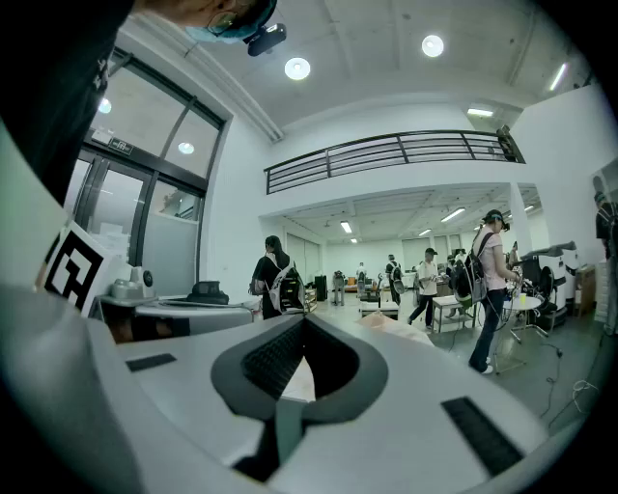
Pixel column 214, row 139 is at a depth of 2.30 metres.
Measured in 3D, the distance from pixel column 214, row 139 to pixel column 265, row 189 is 1.61 metres.
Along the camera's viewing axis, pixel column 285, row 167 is 3.19 metres out.
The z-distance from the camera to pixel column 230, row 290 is 2.26 metres.
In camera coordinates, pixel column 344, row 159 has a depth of 2.62 metres.
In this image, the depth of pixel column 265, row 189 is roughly 3.36 metres.
